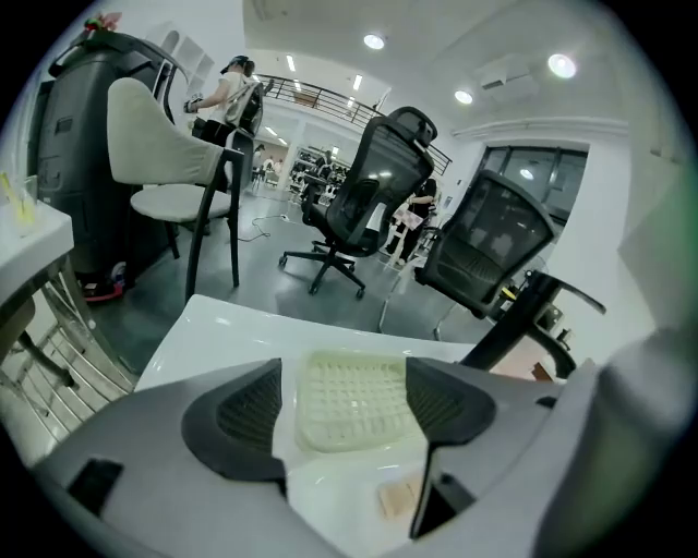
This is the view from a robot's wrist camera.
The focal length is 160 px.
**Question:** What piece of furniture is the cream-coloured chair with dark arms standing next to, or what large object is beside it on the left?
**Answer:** A large dark grey bin-like object

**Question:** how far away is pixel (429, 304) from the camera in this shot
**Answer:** 161 cm.

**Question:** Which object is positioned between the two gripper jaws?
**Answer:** A pale green basket-like tray

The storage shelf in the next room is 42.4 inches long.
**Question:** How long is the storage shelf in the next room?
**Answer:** The storage shelf in the next room is 42.4 inches long.

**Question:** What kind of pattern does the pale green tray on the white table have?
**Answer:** It has a grid-like pattern of small openings or bumps.

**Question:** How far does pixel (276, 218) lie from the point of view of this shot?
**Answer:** 209 cm.

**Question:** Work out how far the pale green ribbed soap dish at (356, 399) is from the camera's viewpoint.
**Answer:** 13 cm.

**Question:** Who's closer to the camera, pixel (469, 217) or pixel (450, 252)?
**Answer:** Pixel (469, 217).

